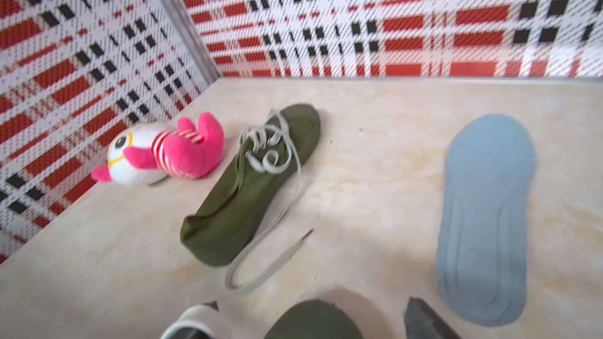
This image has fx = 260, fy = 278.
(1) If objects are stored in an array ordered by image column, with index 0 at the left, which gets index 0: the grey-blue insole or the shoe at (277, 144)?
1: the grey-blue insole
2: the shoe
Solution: 2
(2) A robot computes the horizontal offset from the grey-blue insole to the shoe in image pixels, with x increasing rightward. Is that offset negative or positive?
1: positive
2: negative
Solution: 2
